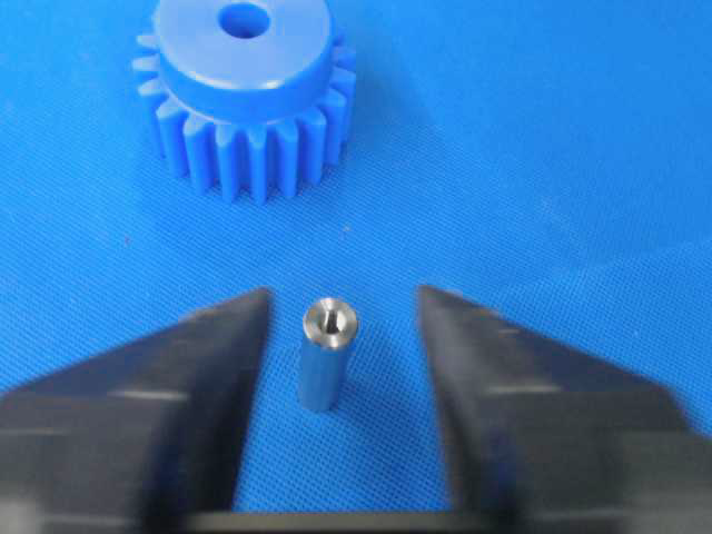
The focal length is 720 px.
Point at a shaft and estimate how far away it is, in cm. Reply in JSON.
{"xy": [326, 353], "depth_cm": 15.3}
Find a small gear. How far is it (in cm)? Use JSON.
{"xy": [246, 95], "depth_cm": 19.4}
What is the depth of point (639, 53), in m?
0.266
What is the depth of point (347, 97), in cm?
21.6
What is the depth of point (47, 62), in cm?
23.8
